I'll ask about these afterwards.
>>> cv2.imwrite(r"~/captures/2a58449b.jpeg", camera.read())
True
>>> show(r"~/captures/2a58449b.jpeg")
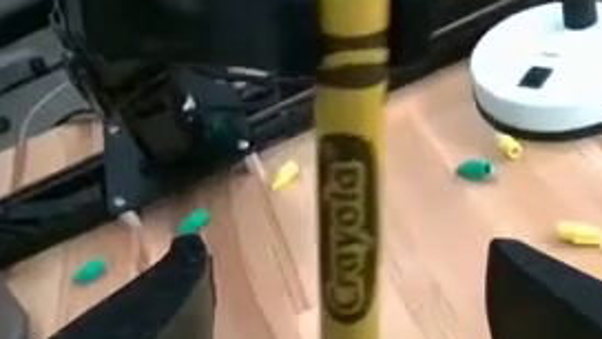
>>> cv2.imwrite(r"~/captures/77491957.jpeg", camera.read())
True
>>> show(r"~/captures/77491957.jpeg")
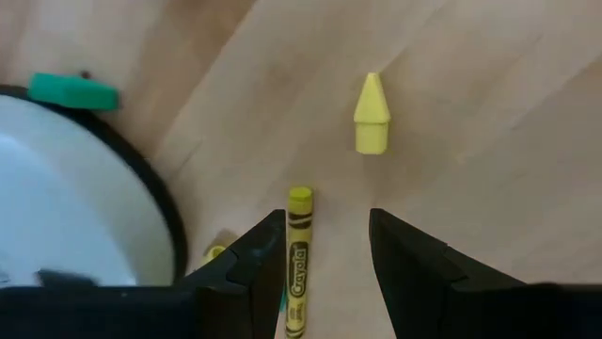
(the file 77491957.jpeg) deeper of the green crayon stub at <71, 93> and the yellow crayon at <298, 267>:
The yellow crayon
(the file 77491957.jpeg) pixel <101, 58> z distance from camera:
0.098m
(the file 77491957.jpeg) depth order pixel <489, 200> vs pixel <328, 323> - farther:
Pixel <328, 323>
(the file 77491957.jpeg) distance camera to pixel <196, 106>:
0.101m
